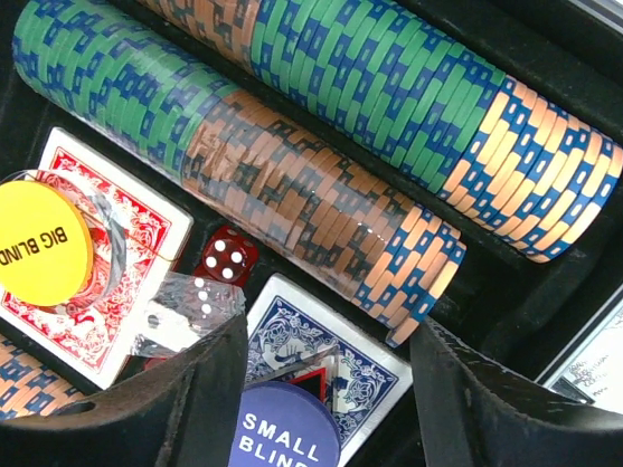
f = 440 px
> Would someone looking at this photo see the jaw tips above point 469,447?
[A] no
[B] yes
B
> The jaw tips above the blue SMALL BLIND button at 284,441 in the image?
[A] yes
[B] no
A
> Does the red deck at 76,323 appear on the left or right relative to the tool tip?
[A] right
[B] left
B
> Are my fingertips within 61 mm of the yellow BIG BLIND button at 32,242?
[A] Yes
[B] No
B
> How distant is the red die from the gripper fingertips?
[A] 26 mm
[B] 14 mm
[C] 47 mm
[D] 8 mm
C
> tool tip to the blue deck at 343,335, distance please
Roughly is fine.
14 mm
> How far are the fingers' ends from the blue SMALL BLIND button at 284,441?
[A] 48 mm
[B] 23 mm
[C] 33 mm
A
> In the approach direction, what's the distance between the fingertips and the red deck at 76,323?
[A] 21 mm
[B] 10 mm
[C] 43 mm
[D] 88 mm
A
